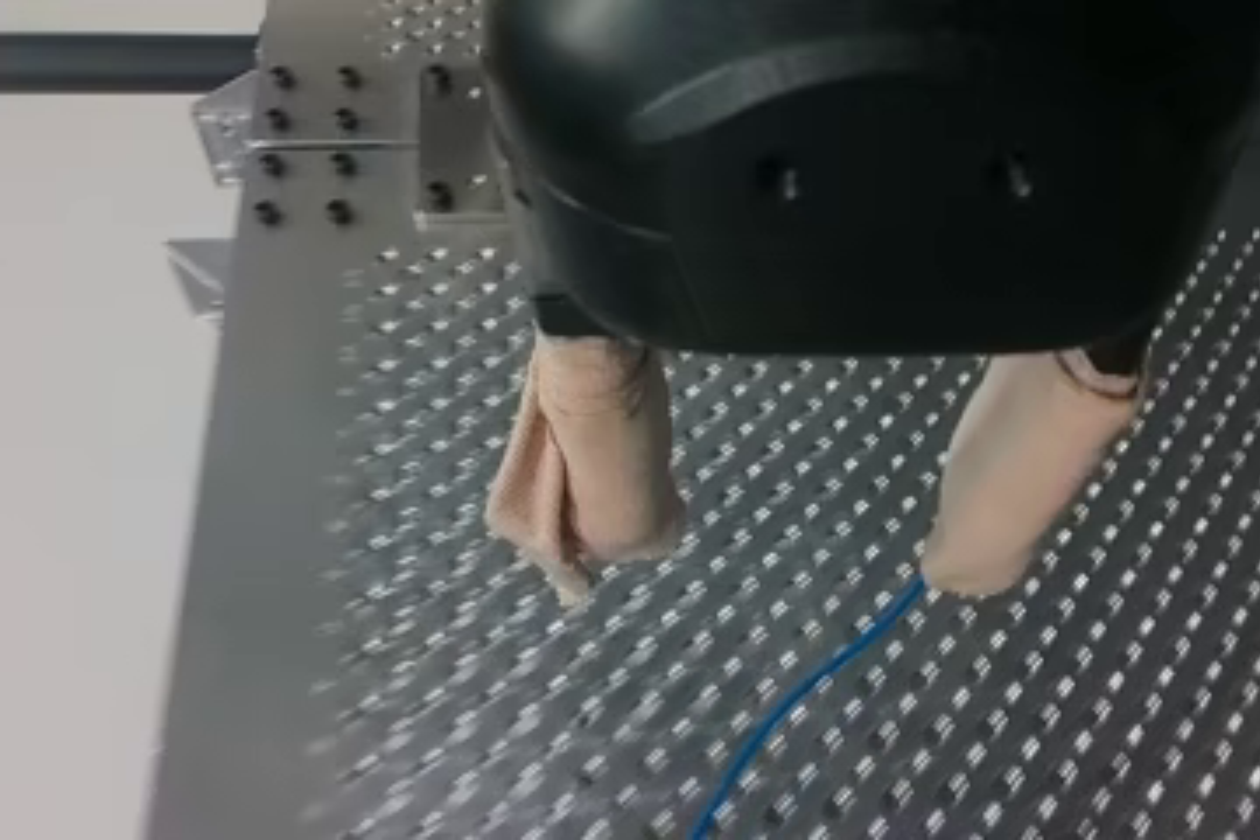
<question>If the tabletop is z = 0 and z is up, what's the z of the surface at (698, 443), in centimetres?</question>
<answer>It's 0 centimetres up.</answer>
